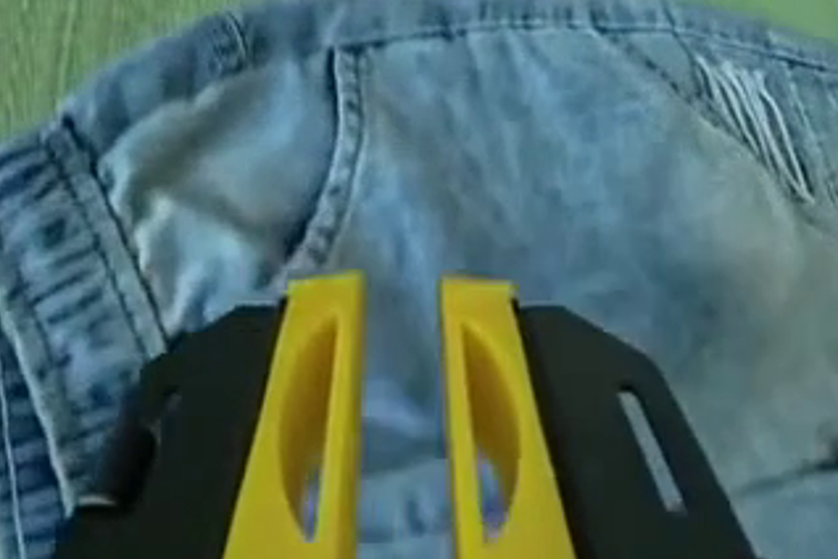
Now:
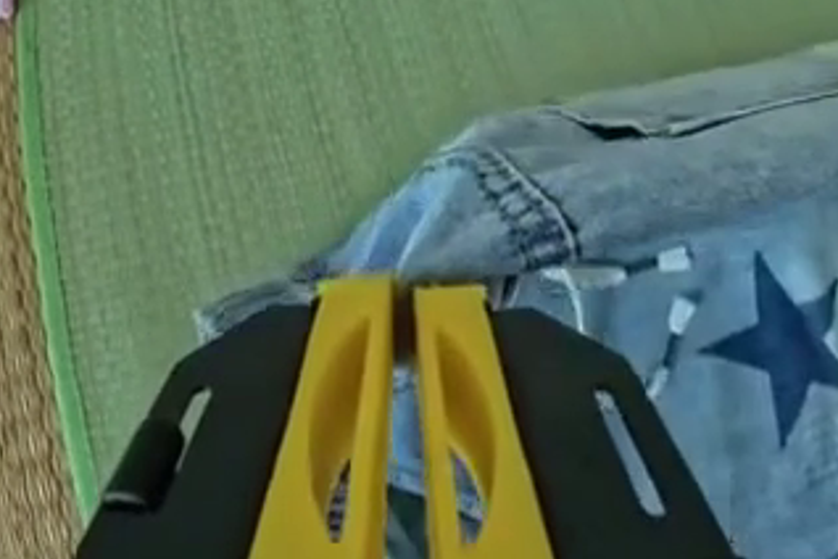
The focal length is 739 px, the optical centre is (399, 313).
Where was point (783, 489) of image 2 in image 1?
out of view
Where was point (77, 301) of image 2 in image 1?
out of view
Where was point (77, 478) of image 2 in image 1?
out of view
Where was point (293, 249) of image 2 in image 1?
hidden
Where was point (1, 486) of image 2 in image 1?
out of view
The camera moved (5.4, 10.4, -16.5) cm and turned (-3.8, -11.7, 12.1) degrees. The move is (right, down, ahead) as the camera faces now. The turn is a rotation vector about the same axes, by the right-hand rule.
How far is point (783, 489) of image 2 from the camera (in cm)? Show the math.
Match in image 1: out of view, so can't triangulate
Estimated depth ≈ 39.8 cm
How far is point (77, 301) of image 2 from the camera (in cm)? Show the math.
Match in image 1: out of view, so can't triangulate
Estimated depth ≈ 38.5 cm
